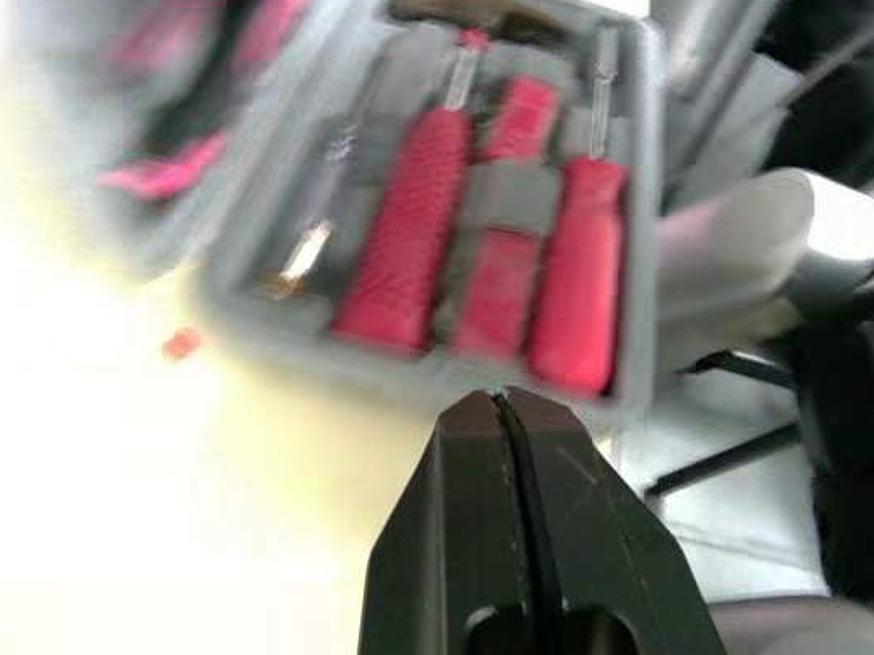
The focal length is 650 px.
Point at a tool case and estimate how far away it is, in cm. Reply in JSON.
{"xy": [379, 54], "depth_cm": 22.6}
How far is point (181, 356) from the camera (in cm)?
15.9
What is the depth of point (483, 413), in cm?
8.4
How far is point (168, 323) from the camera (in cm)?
16.3
